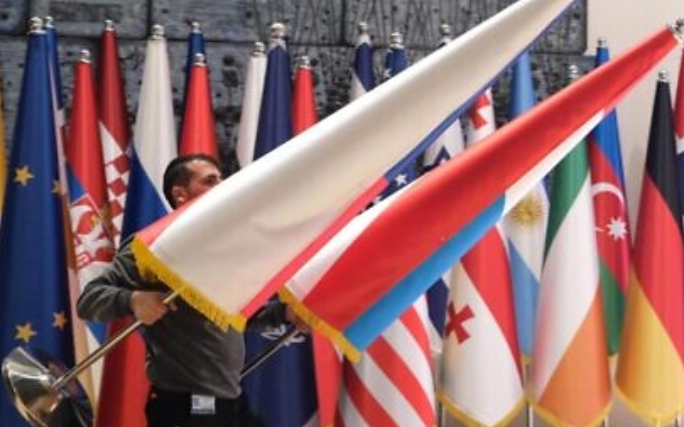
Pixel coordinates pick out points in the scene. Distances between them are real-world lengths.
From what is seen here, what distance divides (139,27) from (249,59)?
1.42ft

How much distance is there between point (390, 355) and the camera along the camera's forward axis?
3650mm

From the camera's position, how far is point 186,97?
384cm

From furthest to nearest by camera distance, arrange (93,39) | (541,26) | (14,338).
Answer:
1. (93,39)
2. (14,338)
3. (541,26)

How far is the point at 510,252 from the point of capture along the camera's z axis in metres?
3.95

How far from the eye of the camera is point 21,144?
11.9 feet

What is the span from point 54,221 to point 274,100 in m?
0.86

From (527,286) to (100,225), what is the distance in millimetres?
1520

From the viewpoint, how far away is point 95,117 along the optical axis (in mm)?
3780

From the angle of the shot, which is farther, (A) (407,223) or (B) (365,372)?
(B) (365,372)

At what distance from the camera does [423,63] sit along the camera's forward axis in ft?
6.97

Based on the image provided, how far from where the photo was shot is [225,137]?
4133 millimetres

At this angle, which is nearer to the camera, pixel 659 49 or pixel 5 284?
pixel 659 49

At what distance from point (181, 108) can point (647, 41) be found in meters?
2.21

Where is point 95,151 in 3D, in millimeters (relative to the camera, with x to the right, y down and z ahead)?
(-849, -215, 3751)

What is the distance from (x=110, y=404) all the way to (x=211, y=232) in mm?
1699

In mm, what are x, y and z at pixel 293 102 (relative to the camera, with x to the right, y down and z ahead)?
(-173, -393, 3863)

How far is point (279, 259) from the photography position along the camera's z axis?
201 centimetres

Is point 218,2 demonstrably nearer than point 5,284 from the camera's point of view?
No

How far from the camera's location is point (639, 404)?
3.84m

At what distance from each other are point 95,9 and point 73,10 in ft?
0.27

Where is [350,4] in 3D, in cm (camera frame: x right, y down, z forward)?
(3, -81, 426)

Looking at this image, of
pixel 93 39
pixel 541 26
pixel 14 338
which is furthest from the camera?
pixel 93 39
